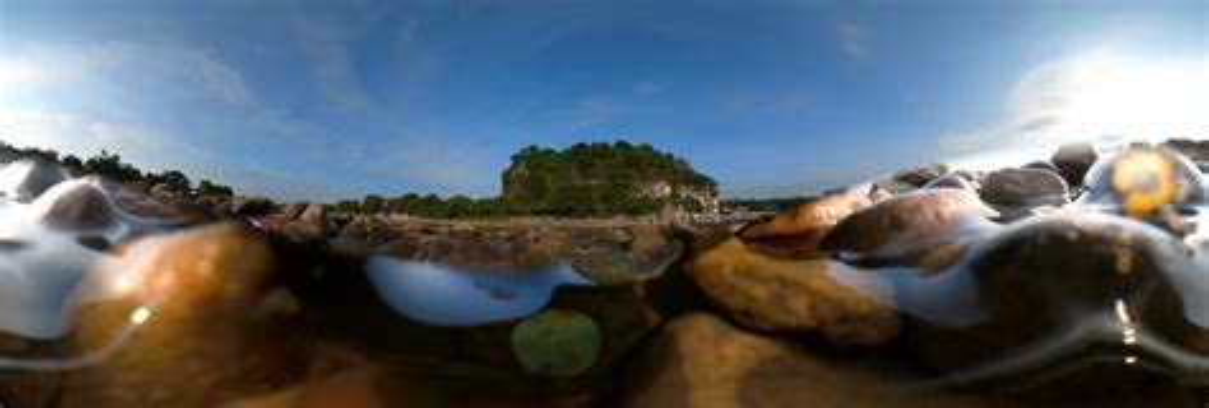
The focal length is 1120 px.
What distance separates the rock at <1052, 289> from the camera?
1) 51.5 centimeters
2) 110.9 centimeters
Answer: 2) 110.9 centimeters
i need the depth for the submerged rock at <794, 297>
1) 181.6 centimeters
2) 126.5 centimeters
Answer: 2) 126.5 centimeters
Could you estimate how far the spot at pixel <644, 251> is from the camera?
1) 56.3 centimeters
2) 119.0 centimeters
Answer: 2) 119.0 centimeters
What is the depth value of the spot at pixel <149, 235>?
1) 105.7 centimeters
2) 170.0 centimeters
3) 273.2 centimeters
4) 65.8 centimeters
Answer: 1) 105.7 centimeters
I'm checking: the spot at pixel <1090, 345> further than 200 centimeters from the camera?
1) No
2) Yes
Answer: 1) No
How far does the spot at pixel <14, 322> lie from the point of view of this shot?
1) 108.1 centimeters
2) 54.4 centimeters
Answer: 1) 108.1 centimeters
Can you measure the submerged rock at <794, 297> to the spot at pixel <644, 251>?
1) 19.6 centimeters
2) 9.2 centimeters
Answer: 1) 19.6 centimeters
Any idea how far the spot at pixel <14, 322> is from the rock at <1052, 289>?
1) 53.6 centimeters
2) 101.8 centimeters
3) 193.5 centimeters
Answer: 2) 101.8 centimeters
